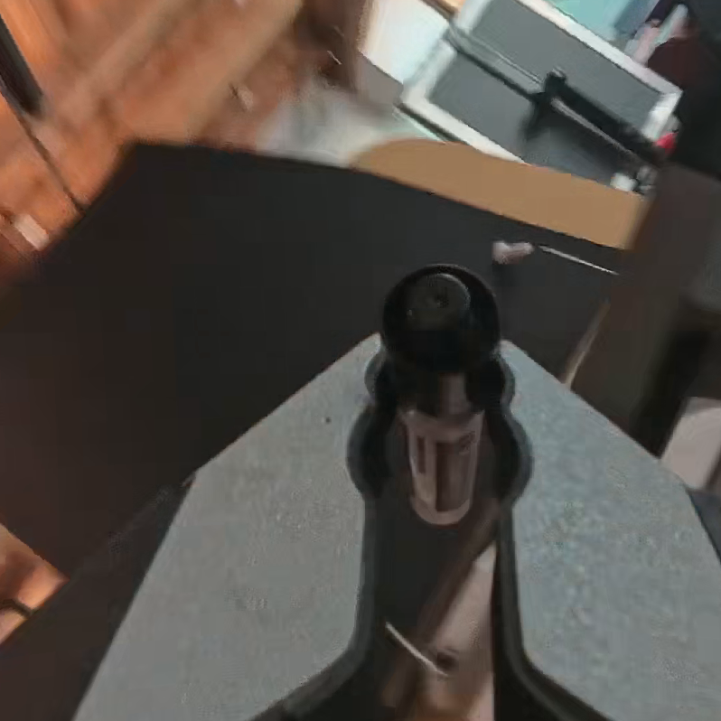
In this photo, of the black cap near (441, 325) and the point at (41, 404), the one closer to the camera is the black cap near (441, 325).
Measured point to point, the black cap near (441, 325) and the point at (87, 390) are 16 inches apart.
Weighing the point at (477, 508) against the point at (310, 347) for camera distance, the nearer is the point at (477, 508).
The direct distance between the point at (677, 234) and the point at (310, 347) works out to 11 inches.
The z-distance from the camera to the point at (677, 234) is 5 inches.
From where the picture was taken, the point at (87, 390) is about 18 inches away.
The camera's distance to the point at (383, 283) comes out to 16 inches.
The straight-line distance between the point at (383, 283) and the point at (41, 404) is 9 inches.
